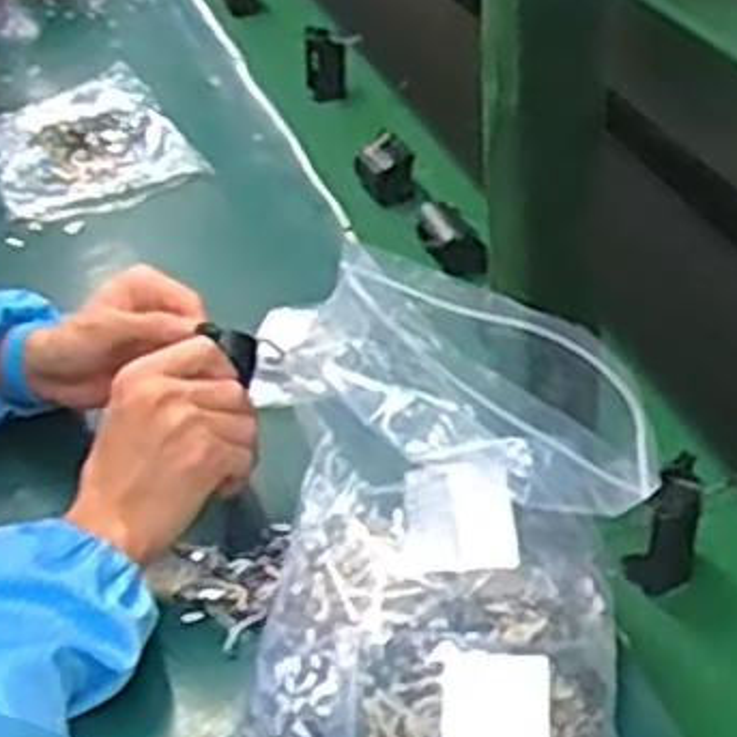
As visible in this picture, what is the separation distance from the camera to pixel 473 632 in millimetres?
627

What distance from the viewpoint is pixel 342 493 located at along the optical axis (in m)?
0.703

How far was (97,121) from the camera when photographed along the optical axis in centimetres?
137.4

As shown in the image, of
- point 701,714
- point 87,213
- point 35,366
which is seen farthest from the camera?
point 87,213

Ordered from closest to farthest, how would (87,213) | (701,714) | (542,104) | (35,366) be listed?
(542,104)
(701,714)
(35,366)
(87,213)

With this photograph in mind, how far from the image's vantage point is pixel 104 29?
1636 millimetres

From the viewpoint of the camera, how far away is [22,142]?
4.573 ft

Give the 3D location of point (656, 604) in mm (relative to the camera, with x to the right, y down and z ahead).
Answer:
(163, 134, 762)

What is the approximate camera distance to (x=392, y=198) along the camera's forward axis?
118.1 centimetres

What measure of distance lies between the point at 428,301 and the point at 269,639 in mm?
186

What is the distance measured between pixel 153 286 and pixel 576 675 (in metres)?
0.383

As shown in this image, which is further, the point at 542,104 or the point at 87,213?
the point at 87,213

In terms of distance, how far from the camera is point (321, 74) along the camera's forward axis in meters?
1.409

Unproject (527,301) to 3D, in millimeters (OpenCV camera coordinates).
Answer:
(75, -31, 637)

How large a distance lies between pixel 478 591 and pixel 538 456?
0.251ft

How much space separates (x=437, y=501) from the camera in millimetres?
646

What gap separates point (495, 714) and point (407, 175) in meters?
0.647

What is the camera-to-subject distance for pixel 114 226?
4.110 ft

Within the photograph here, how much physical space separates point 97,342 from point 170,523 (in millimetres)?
161

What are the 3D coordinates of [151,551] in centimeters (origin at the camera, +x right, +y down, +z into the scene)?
(-12.2, 10.3, 77.1)

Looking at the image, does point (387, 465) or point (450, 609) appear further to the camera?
point (387, 465)

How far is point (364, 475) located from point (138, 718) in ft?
0.597

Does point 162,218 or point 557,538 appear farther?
point 162,218
